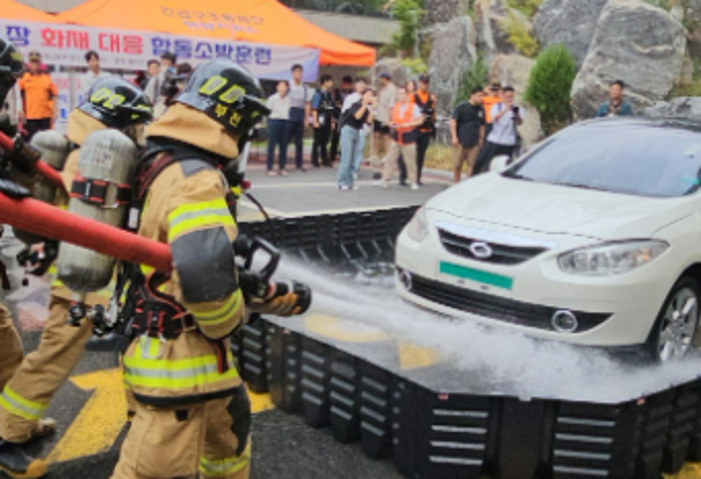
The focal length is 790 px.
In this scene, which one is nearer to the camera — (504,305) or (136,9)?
(504,305)

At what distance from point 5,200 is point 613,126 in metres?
5.56

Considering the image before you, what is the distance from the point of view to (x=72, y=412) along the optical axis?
4400 mm

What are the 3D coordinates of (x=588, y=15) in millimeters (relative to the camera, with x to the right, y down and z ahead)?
(5257, -4966, 18565)

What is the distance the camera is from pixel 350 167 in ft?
45.2

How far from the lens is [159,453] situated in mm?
2430

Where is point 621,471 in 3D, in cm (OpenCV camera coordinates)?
(126, 109, 377)

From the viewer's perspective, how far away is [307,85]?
54.9ft

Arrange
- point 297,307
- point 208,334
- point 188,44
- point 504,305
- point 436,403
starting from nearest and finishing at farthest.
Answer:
1. point 208,334
2. point 297,307
3. point 436,403
4. point 504,305
5. point 188,44

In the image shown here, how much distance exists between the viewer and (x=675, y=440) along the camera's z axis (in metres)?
4.03

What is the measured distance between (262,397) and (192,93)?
254cm

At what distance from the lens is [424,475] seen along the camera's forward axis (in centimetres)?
376

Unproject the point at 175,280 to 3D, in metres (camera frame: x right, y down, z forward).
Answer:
(-0.55, 0.13, 2.43)

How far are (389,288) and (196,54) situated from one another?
937 centimetres

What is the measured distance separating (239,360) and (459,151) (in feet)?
34.1

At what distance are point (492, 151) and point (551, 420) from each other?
9.17 metres

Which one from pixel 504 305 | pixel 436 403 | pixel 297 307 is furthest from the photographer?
pixel 504 305

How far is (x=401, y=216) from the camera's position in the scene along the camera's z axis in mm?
8485

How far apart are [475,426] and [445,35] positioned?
19.1 meters

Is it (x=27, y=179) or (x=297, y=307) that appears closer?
(x=297, y=307)

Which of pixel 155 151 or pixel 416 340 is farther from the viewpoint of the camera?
pixel 416 340

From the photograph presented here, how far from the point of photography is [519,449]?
3689mm

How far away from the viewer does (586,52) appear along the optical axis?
59.5ft
